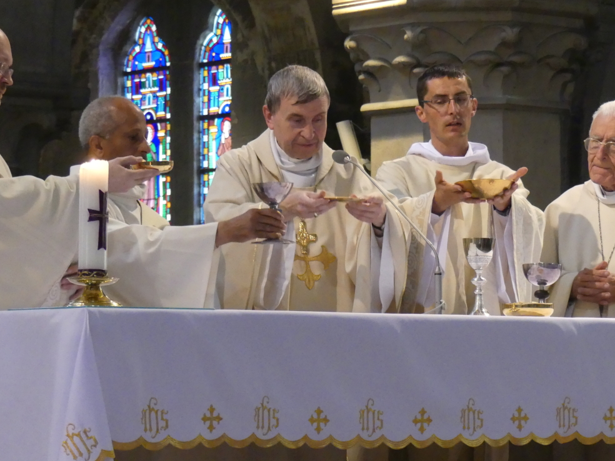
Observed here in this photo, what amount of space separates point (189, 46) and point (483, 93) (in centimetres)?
1091

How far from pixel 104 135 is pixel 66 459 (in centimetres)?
411

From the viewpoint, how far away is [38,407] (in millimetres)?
5455

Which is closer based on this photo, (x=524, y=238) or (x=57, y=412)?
(x=57, y=412)

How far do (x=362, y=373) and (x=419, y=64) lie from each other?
6.83 m

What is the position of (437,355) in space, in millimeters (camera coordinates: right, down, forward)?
(346, 333, 6007)

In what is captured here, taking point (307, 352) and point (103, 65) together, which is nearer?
point (307, 352)

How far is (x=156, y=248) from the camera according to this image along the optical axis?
300 inches

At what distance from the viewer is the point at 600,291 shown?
8.76 m

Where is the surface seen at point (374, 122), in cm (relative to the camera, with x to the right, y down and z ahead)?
(39, -63, 1320)

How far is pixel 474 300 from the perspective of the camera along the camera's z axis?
29.5 ft

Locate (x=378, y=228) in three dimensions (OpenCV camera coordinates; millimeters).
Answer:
(270, -6, 8609)

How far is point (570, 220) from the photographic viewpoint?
9.56m

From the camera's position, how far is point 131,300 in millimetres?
7753

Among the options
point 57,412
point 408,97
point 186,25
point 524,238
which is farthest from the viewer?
point 186,25

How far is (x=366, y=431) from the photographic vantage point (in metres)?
5.93

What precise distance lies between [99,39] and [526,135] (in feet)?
37.2

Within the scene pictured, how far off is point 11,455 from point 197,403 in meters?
0.49

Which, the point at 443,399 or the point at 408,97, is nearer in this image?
the point at 443,399

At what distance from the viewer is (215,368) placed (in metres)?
5.70

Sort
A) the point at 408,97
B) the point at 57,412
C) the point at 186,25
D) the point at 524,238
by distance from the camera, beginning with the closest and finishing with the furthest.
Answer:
the point at 57,412 < the point at 524,238 < the point at 408,97 < the point at 186,25

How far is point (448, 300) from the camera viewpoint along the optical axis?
8.95 meters

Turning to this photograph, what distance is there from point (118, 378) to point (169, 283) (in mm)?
2166
